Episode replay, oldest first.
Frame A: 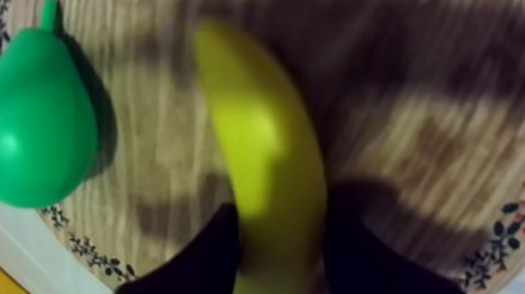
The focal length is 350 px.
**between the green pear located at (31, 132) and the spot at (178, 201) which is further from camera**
The spot at (178, 201).

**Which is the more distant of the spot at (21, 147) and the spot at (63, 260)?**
The spot at (63, 260).

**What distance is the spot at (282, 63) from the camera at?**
Roughly 0.136 m.

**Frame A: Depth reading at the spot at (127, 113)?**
Roughly 0.161 m.

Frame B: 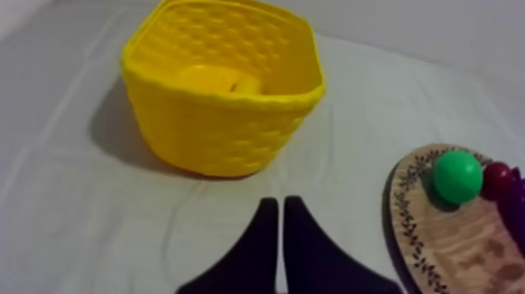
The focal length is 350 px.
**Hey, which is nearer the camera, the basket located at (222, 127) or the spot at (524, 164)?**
The basket located at (222, 127).

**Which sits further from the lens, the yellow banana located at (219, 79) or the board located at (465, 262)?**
The yellow banana.

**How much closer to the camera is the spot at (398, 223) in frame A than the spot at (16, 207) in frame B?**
0.136 m.

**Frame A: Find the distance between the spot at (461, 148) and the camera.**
Roughly 0.130 m.

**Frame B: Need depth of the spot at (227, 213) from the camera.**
Roughly 0.340 m.

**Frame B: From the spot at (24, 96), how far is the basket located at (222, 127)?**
Roughly 0.323 m.

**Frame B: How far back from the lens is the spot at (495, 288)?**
Roughly 0.315 m.

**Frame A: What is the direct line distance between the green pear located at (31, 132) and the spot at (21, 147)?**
Roughly 0.007 m.

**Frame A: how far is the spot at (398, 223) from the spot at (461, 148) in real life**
Roughly 0.045 m.

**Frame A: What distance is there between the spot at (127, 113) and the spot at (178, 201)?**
Roughly 0.051 m.

